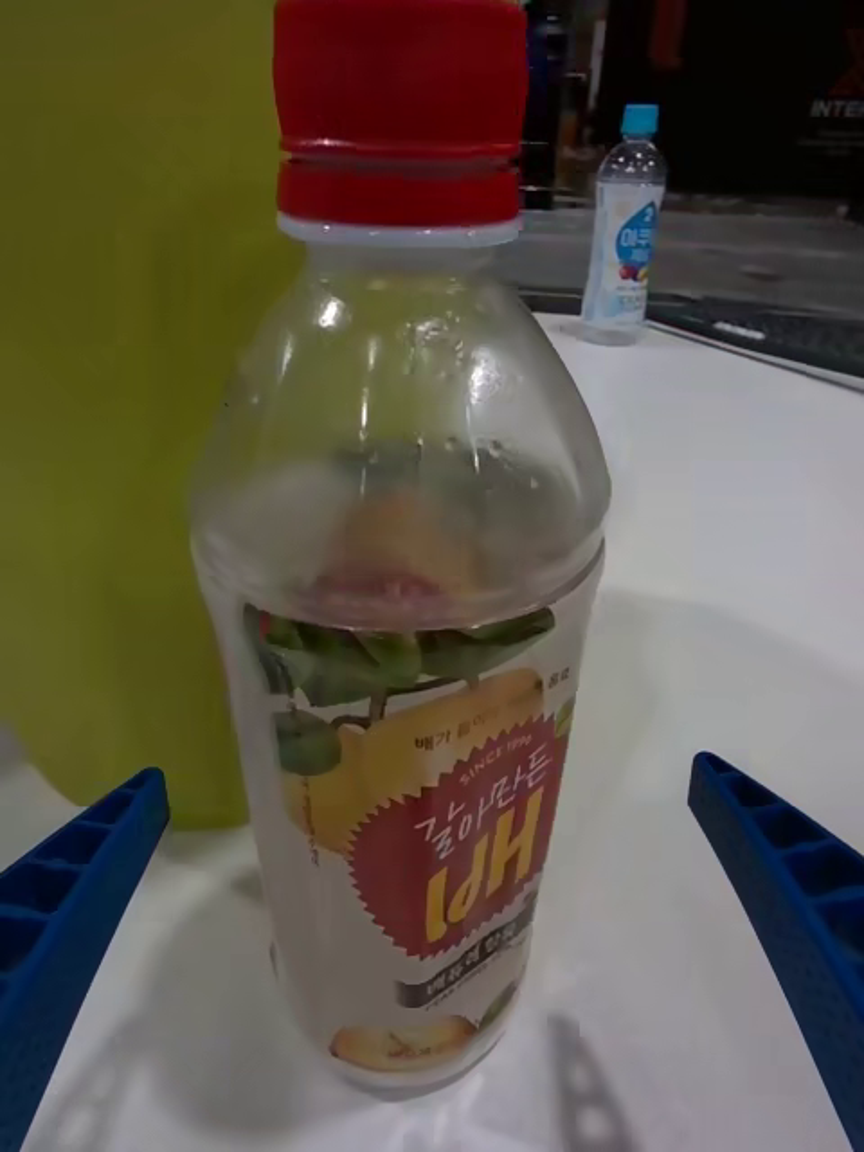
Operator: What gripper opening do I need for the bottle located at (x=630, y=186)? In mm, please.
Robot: About 54 millimetres.
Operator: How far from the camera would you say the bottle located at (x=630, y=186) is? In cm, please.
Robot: About 62.1 centimetres.
